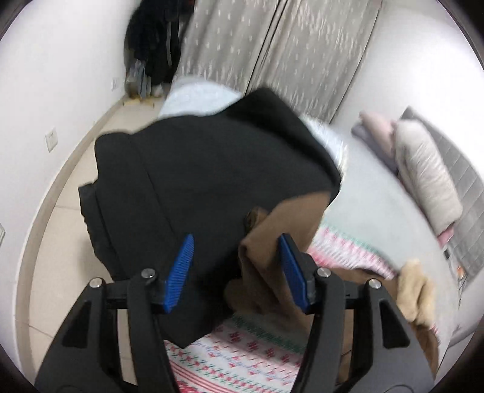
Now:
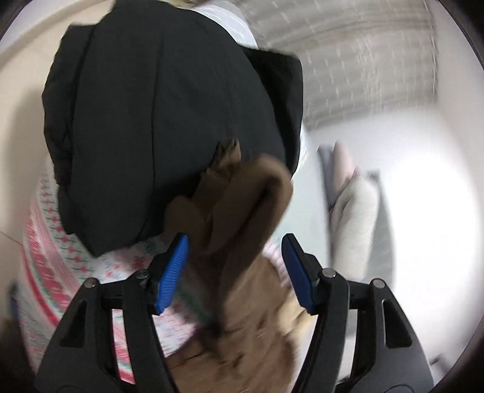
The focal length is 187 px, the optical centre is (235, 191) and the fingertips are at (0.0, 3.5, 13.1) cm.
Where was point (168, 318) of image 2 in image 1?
[264, 364]
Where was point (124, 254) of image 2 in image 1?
[219, 336]
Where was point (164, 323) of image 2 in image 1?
[263, 371]
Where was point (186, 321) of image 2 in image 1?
[285, 361]
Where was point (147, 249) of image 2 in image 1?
[238, 325]
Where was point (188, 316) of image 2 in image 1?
[286, 356]
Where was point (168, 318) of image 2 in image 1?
[265, 364]
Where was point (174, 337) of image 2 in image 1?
[278, 379]
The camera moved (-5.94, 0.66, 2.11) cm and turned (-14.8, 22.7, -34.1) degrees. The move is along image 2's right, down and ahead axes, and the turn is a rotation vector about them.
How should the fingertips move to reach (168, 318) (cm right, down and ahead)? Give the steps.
Match in image 1: (264, 364)
Lens distortion: too large to triangulate
Estimated depth ~ 17.0 cm
Right of the camera ~ -7.8 cm
Down from the camera ~ 14.7 cm
Offset = (right, down, depth) - fingertips = (-7.8, 14.7, 17.0) - (0.0, 3.5, 13.1) = (-7.8, 11.2, 3.9) cm
Is that point where the fingertips would close? no
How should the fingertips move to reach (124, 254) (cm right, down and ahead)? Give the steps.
Match in image 1: (219, 336)
Lens distortion: too large to triangulate
Estimated depth ~ 15.0 cm
Right of the camera ~ -10.7 cm
Down from the camera ~ 6.1 cm
Offset = (right, down, depth) - fingertips = (-10.7, 6.1, 15.0) - (0.0, 3.5, 13.1) = (-10.7, 2.6, 1.9) cm
Is that point where the fingertips would close? no
